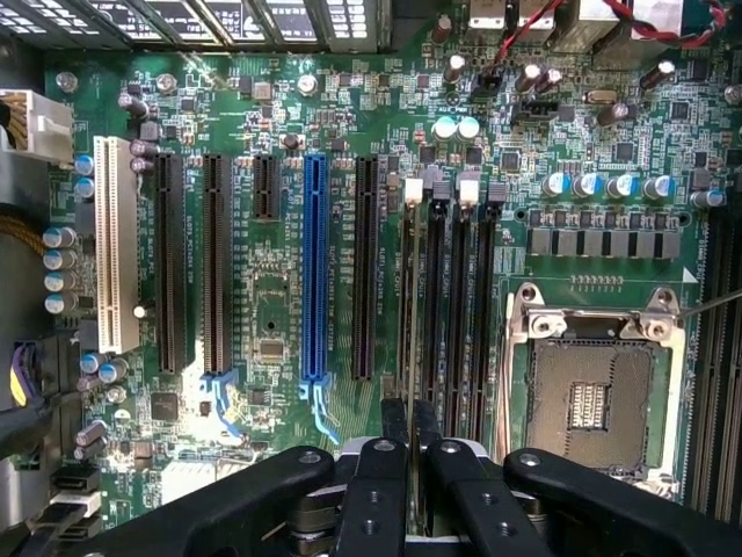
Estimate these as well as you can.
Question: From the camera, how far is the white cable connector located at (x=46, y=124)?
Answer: around 16.8 cm

